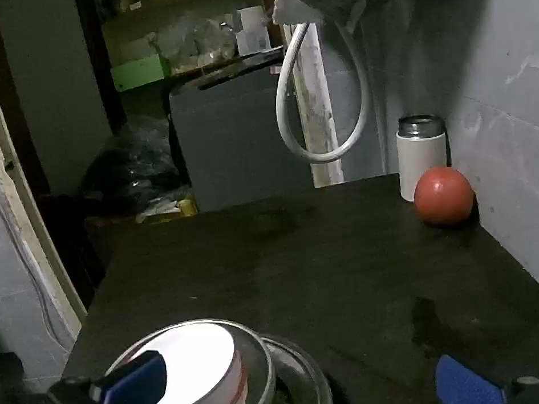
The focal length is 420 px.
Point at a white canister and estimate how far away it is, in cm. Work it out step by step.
Location: (421, 154)
Edge pixels: (397, 159), (449, 155)
Apparent size = √((449 - 397)² + (159 - 155)²) = 52 px
Physical size ≈ 6.8 cm
Distance = focal length · physical size / apparent size = 420 · 6.8 / 52 = 54.9 cm
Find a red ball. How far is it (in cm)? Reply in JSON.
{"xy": [443, 198], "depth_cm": 45.4}
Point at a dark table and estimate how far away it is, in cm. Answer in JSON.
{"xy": [354, 285], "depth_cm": 41.9}
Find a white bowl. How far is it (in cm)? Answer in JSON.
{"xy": [205, 370], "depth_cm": 24.1}
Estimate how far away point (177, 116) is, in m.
1.14
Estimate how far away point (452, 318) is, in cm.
34.9
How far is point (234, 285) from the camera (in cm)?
45.9
